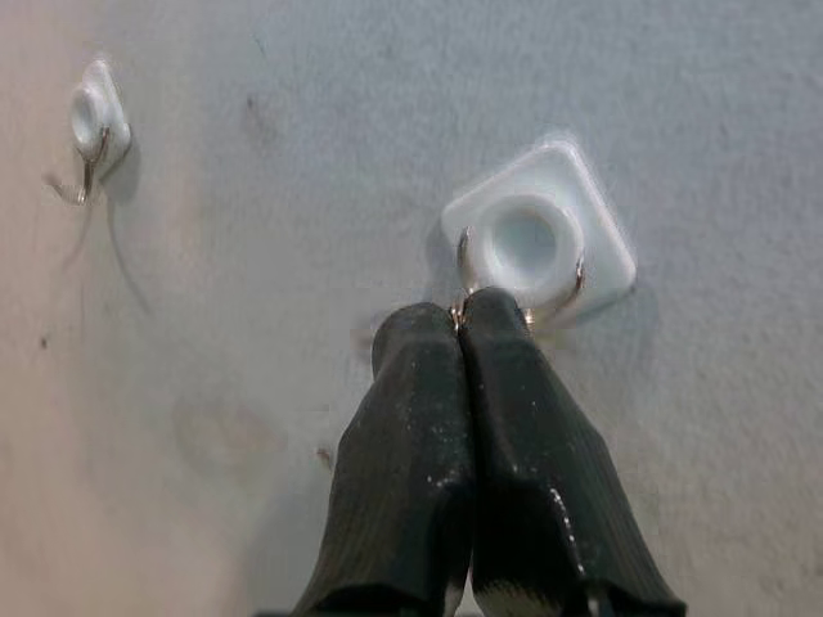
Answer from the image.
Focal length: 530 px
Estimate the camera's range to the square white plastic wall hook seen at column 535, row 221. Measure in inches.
5 in
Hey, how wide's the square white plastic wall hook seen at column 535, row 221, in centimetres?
4 cm
